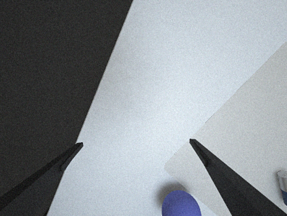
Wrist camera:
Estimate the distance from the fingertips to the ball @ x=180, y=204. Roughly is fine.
16 centimeters
